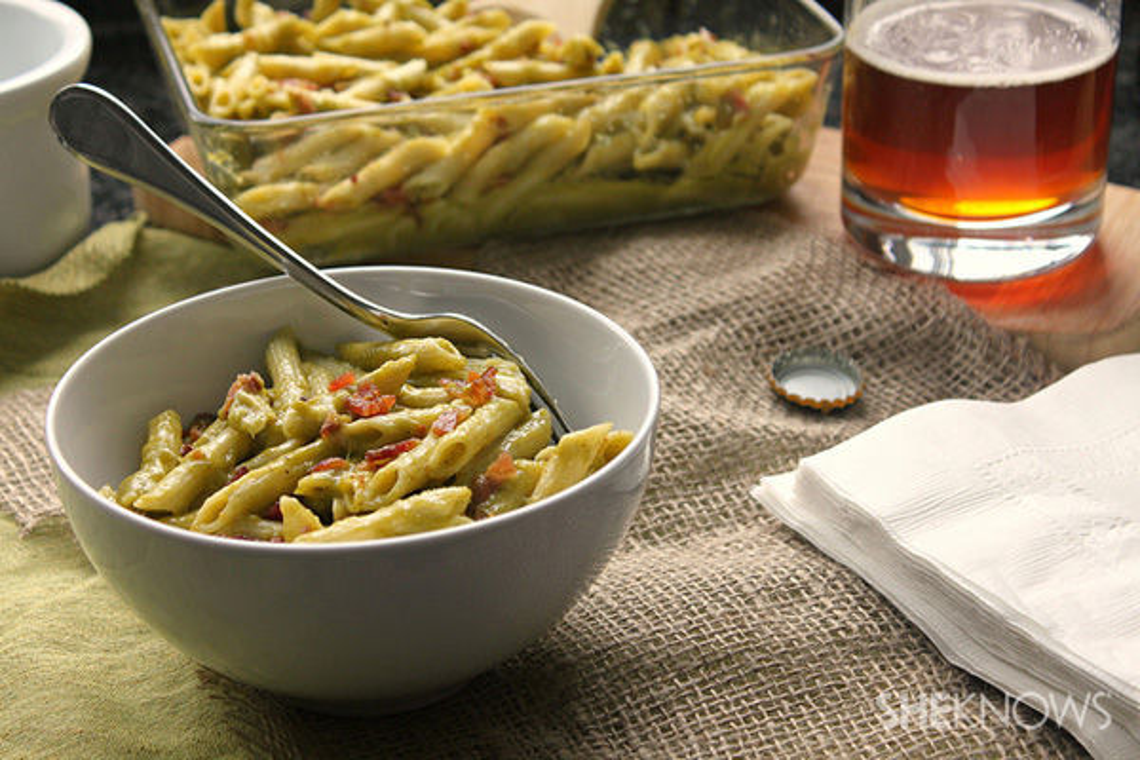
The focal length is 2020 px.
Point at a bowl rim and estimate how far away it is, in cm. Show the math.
Position in the image: (375, 544)
Edge pixels: (44, 441), (660, 407)
Span in pixels = √((660 − 44)² + (441 − 407)²) = 617 px
Actual span ≈ 14.6 cm
Distance = focal length × actual span / span in pixels = 2020 × 14.6 / 617 = 47.8 cm
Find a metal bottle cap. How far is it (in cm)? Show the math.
Position in the image: (816, 379)
Edge pixels: (768, 371), (861, 386)
Span in pixels = √((861 − 768)² + (386 − 371)²) = 94 px
Actual span ≈ 3.2 cm
Distance = focal length × actual span / span in pixels = 2020 × 3.2 / 94 = 68.8 cm
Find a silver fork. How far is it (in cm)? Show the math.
Position in the image: (202, 198)
Edge pixels: (54, 107), (567, 426)
Span in pixels = √((567 − 54)² + (426 − 107)²) = 604 px
Actual span ≈ 15.8 cm
Distance = focal length × actual span / span in pixels = 2020 × 15.8 / 604 = 52.8 cm
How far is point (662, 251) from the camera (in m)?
0.764
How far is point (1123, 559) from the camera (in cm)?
53.7
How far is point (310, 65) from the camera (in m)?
0.772
